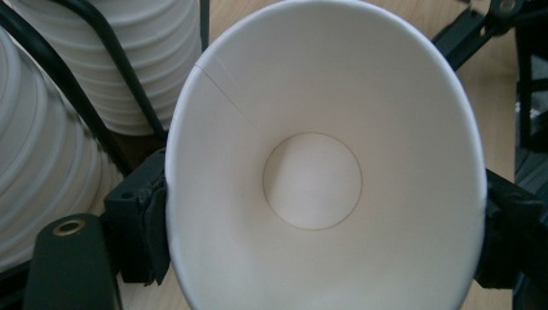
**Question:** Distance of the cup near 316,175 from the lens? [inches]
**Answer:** 5.9

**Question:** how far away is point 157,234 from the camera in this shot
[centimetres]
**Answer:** 7.2

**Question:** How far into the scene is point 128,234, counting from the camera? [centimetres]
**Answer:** 6.7

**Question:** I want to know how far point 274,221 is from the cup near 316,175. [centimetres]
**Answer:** 3.3

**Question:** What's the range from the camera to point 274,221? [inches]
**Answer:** 5.6

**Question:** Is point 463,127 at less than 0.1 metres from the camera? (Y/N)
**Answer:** Y

